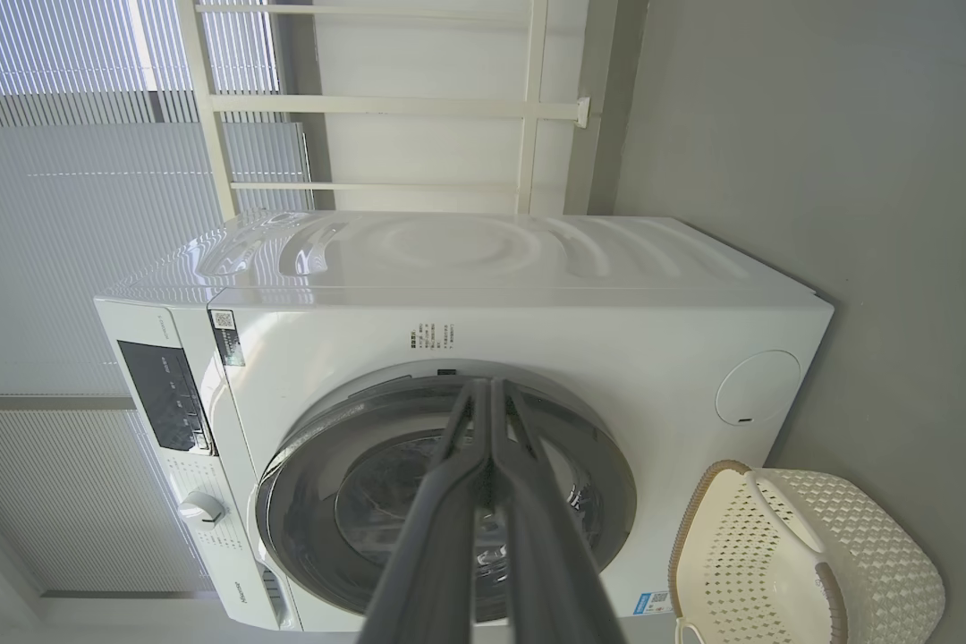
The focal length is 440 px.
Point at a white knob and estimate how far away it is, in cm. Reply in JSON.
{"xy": [200, 508], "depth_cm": 48.3}
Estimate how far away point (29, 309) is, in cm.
120.5
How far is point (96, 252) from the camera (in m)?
1.16
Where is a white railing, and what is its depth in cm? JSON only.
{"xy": [530, 110], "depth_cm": 106.8}
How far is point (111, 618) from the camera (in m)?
1.66
